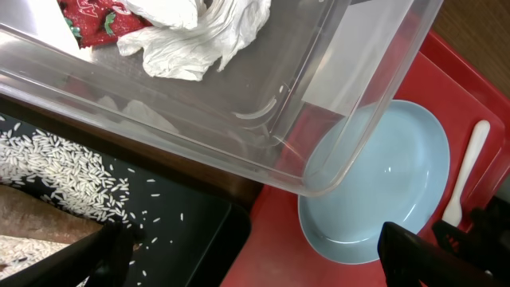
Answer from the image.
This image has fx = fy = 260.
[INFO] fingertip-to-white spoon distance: 14.0 inches.
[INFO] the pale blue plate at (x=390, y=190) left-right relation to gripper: Right.
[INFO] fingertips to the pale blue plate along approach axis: 6.9 inches.
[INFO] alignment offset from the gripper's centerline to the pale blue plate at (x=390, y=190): 6.2 inches right, 4.2 inches down.
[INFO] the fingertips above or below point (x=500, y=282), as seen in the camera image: Above.
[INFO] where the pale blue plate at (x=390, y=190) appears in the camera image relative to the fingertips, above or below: Above.
